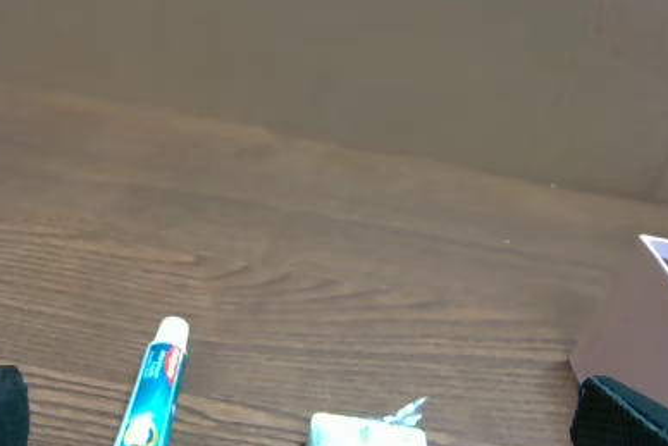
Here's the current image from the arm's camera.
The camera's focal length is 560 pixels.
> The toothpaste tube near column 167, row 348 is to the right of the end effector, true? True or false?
False.
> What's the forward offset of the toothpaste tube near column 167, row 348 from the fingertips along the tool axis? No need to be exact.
16 centimeters.
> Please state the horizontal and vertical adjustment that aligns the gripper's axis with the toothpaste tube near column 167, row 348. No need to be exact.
7 centimeters to the left, 13 centimeters down.
